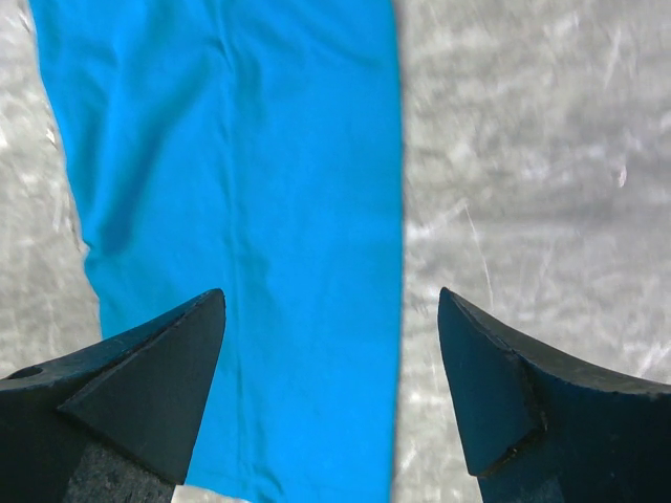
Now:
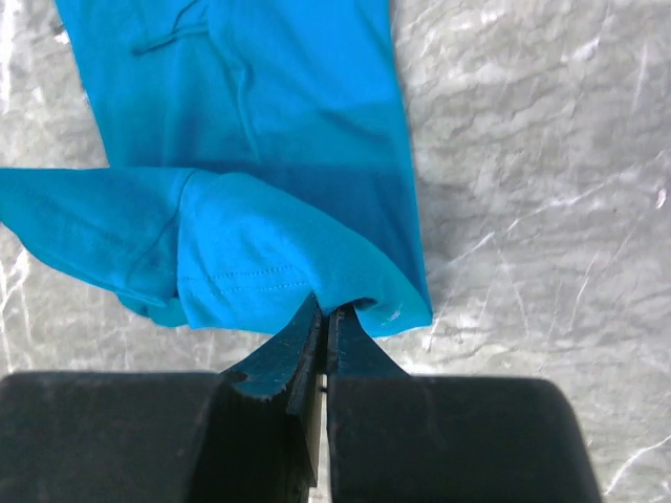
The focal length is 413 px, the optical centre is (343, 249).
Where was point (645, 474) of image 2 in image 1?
hidden
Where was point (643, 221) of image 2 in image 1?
[605, 197]
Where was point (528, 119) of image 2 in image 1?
[509, 89]
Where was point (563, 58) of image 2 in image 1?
[545, 30]
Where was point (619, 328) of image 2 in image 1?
[576, 302]
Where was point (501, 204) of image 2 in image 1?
[476, 173]
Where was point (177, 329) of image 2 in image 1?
hidden
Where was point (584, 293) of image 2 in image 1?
[547, 266]
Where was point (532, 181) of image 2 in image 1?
[507, 151]
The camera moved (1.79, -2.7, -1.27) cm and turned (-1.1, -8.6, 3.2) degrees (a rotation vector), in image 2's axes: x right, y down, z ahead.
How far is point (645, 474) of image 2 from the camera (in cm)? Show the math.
Same point in image 1: hidden, so can't triangulate
Depth by eye ≈ 26.0 cm
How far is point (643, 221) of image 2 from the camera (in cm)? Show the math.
Same point in image 1: (605, 197)
Lens distortion: small
With the camera's turn undone = (605, 197) rotated by (1.1, 8.6, -3.2) degrees = (699, 164)
Parallax in y = 164 − 221 = -57 px
Pixels from centre = 164 − 249 = -85 px
Depth = (focal length × move down − pixels from centre × move ahead) ÷ parallax = (413 × (-2.7) − (-85) × (-1.27)) ÷ (-57) = (-1115.1 − 107.95) ÷ (-57) = -1223.05 ÷ (-57) = 21.5 cm
